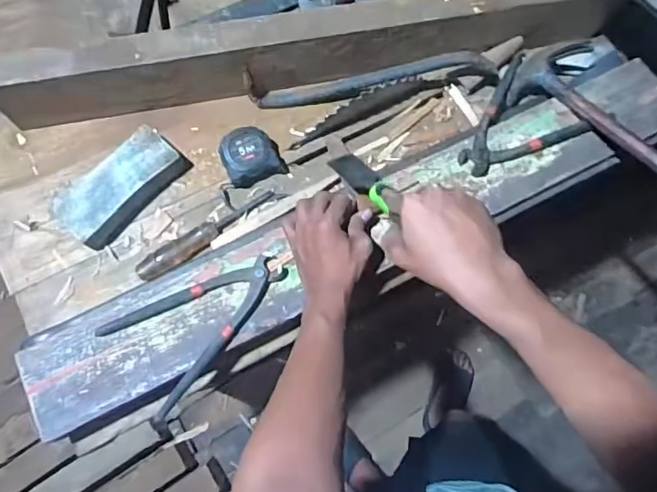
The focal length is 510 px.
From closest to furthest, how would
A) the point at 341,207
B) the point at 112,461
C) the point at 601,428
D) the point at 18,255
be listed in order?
the point at 601,428 → the point at 341,207 → the point at 18,255 → the point at 112,461

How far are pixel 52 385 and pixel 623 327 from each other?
148.1 centimetres

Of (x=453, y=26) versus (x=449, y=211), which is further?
(x=453, y=26)

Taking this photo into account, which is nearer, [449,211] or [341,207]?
[449,211]

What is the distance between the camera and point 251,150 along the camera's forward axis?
2.170 ft

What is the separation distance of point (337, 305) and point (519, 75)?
0.43m

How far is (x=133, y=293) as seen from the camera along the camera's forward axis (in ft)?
2.00

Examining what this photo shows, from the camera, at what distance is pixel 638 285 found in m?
1.47

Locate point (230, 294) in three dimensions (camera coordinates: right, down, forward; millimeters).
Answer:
(-117, 57, 602)

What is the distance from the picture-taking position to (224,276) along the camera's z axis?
607mm

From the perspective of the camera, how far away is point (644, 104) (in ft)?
2.33

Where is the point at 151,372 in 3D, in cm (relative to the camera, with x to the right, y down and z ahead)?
(-20.2, 14.4, 57.5)

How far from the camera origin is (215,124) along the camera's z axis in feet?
2.31

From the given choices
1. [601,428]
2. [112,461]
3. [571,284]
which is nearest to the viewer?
[601,428]

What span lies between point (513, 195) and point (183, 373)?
45.8cm

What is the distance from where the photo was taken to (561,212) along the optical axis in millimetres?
1359

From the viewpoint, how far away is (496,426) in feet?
4.57

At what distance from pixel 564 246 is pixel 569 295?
0.582ft

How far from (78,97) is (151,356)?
1.124ft

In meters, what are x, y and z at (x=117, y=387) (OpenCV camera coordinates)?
(-0.238, 0.160, 0.567)

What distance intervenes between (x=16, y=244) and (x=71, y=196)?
0.375 feet

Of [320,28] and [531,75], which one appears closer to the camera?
[320,28]

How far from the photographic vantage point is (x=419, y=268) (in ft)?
1.40
